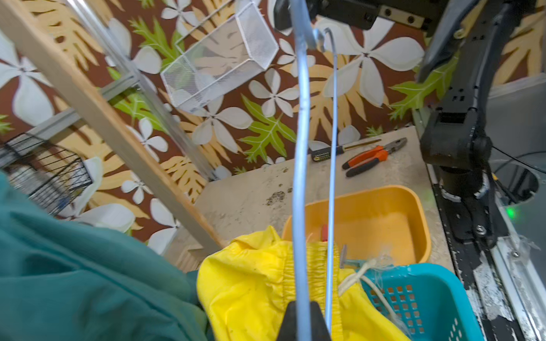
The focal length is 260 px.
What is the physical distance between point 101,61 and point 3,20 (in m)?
0.489

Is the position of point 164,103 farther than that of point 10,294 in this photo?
Yes

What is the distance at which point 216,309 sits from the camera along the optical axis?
1.024 feet

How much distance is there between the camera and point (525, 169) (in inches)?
15.22

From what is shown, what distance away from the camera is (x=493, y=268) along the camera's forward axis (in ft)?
1.058

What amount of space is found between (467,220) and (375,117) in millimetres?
396

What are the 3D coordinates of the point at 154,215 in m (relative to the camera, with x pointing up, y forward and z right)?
(-0.126, 0.818, -0.343)

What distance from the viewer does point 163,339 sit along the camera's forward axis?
0.244 metres

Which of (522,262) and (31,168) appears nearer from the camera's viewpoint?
(522,262)

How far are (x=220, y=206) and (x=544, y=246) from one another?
71.6 centimetres

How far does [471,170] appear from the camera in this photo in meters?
0.340

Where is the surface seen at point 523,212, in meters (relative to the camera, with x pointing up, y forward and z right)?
(-0.059, 0.346, 0.378)

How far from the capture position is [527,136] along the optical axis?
0.428 m

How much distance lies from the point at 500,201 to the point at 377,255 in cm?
21.2

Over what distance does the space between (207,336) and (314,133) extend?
23.84 inches

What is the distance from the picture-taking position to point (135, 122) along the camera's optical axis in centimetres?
83.2

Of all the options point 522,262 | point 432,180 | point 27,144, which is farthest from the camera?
point 27,144

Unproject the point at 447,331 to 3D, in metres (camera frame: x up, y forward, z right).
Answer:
(-0.165, 0.261, 0.191)

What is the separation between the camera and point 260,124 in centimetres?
83.3

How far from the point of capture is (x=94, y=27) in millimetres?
769

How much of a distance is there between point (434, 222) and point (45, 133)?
0.808 metres

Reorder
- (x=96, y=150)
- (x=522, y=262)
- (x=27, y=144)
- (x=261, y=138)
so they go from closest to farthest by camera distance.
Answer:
(x=522, y=262) < (x=27, y=144) < (x=96, y=150) < (x=261, y=138)

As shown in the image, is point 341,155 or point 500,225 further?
point 341,155
